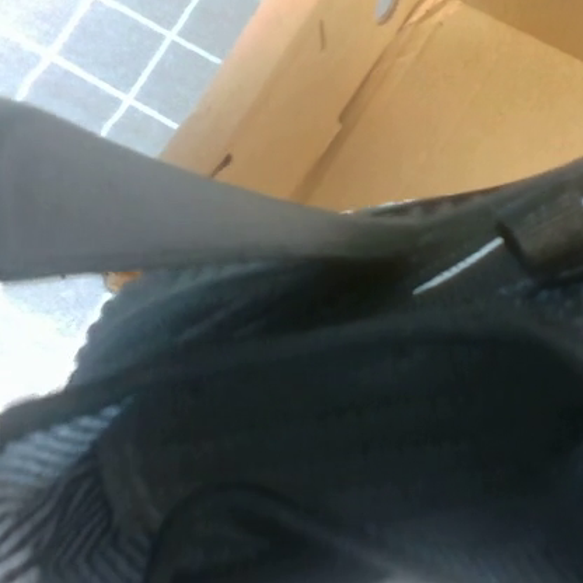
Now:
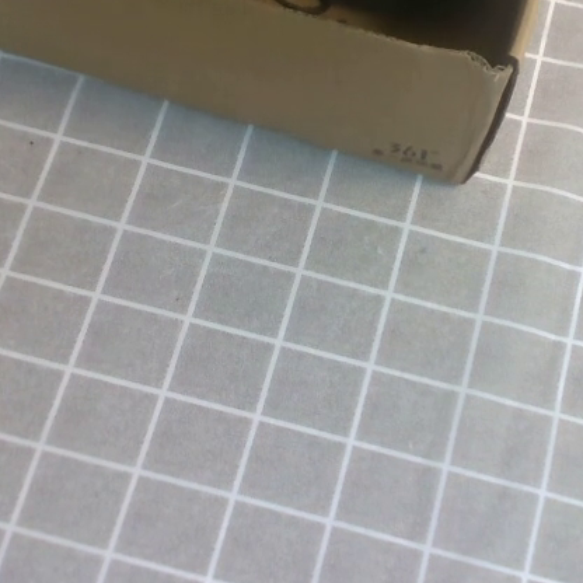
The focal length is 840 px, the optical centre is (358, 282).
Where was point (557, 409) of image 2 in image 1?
out of view
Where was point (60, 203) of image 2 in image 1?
out of view
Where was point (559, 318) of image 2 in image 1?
out of view
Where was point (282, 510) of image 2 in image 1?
out of view
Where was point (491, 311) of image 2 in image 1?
out of view
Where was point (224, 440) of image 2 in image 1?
out of view
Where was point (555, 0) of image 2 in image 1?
out of view
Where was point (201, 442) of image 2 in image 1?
out of view
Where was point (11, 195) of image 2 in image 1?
out of view
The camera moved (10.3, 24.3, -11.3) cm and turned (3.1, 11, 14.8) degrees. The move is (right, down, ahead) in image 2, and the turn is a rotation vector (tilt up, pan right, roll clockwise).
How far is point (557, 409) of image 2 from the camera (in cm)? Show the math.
Match in image 1: out of view, so can't triangulate
Depth: about 42.4 cm
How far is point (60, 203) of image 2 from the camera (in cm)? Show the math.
Match in image 1: out of view, so can't triangulate
Depth: about 44.6 cm
